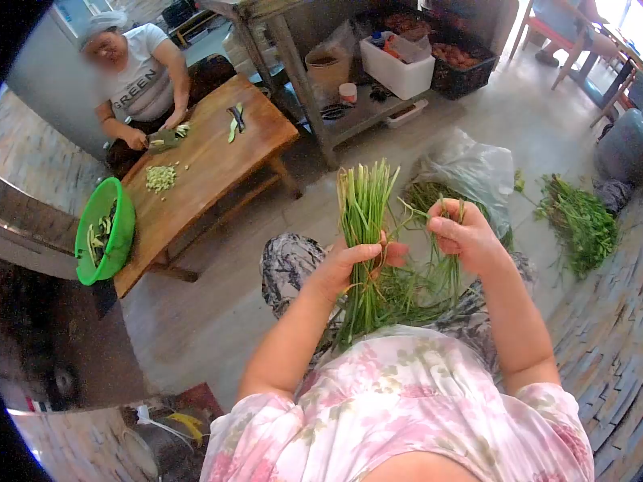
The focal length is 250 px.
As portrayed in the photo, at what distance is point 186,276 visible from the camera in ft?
3.396

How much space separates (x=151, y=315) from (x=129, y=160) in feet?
2.473

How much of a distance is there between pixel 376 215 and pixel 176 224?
2.274 ft

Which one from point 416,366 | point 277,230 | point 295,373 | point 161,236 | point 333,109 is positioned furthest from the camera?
point 277,230

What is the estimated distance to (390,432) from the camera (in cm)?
17.8

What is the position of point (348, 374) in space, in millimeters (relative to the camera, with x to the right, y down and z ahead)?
(31, 164, 271)

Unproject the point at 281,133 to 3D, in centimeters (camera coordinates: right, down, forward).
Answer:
(-12.3, -31.6, 67.4)

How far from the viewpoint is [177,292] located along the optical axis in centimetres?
107.0

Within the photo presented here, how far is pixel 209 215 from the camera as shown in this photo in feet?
2.503

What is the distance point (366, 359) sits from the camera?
30.7cm

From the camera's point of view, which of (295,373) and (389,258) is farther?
(389,258)

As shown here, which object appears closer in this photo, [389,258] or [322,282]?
[322,282]

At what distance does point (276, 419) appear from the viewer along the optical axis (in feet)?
0.634

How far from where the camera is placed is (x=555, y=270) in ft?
2.241

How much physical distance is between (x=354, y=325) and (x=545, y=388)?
1.008 feet

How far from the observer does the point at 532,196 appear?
765 mm

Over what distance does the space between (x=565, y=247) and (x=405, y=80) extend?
3.227 ft

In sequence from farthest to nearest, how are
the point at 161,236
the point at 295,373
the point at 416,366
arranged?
the point at 161,236 → the point at 295,373 → the point at 416,366

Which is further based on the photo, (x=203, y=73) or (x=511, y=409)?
(x=203, y=73)

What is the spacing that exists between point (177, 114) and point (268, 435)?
3.351 feet

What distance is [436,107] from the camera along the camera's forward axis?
941 millimetres

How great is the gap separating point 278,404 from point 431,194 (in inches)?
32.61

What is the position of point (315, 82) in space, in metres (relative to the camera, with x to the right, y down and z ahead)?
(-0.039, -0.632, 0.841)
